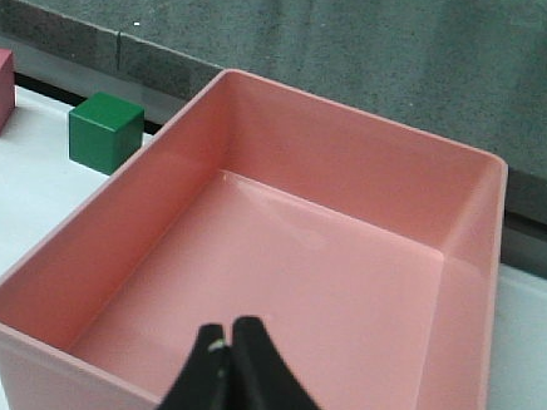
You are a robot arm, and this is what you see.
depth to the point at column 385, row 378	0.431 metres.
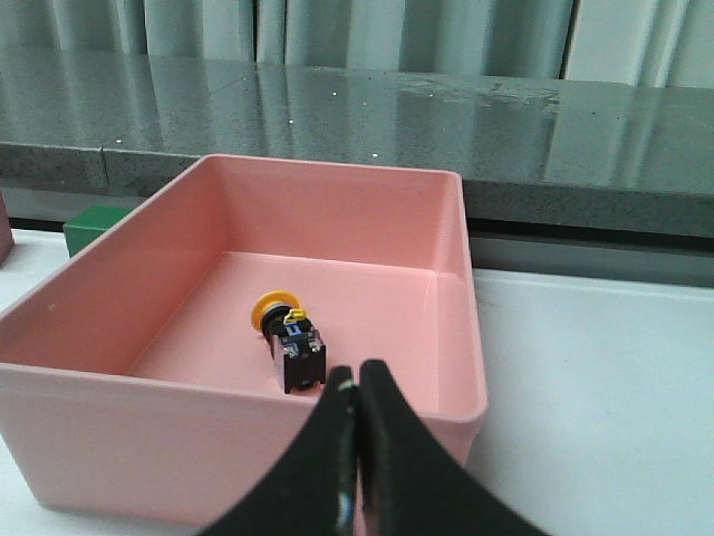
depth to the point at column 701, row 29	0.998 metres.
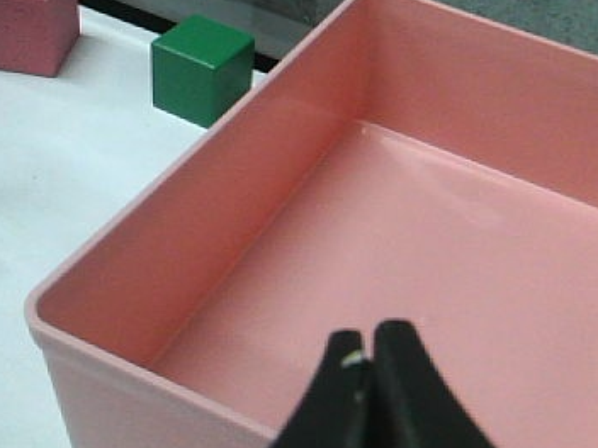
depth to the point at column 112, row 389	0.304 metres.
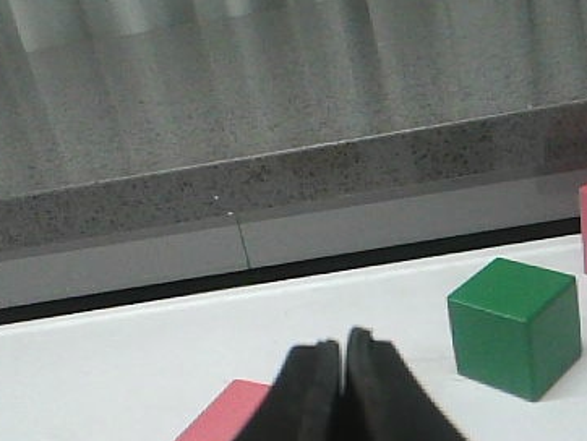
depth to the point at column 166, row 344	0.529 metres.
